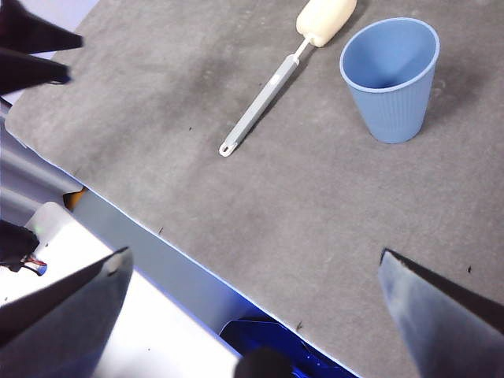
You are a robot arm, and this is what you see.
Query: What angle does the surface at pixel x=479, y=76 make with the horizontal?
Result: 0°
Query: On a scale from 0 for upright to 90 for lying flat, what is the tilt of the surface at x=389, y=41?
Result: 9°
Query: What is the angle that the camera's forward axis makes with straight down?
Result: 34°
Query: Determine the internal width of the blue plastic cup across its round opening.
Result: 3 inches
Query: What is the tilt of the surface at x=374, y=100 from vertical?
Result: 6°
